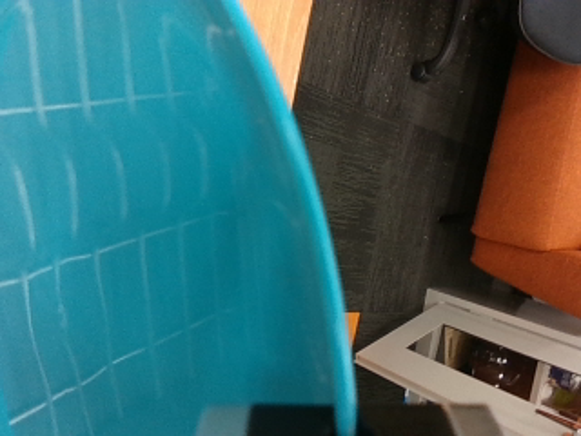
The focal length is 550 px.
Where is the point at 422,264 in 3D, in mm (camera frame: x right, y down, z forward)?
(418, 162, 1900)

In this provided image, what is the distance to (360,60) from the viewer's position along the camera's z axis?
154.2cm

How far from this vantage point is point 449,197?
193.6 cm

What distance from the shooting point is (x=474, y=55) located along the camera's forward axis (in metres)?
1.895

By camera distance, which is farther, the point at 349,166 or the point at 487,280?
the point at 487,280

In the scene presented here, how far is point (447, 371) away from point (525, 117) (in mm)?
782

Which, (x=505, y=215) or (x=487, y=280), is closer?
(x=505, y=215)

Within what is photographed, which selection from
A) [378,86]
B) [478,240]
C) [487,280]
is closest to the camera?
[378,86]

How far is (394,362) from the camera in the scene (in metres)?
1.612

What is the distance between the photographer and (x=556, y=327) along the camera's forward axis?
1858mm

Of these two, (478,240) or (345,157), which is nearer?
(345,157)

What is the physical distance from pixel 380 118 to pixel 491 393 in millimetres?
817

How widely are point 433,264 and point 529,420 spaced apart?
0.654 metres

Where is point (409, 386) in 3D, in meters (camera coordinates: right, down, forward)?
(0.302, 0.466, 1.538)

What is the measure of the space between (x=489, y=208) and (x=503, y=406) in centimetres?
58.9

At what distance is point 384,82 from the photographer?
1.621 m

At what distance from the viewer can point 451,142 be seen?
189.2cm

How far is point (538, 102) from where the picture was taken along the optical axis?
164.0 cm

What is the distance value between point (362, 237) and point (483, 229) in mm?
389

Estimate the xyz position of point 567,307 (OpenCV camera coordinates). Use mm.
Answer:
(745, 253, 1560)

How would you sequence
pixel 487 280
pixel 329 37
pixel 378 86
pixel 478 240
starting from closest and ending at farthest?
pixel 329 37, pixel 378 86, pixel 478 240, pixel 487 280

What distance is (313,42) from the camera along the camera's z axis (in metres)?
1.422

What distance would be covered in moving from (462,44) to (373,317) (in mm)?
937
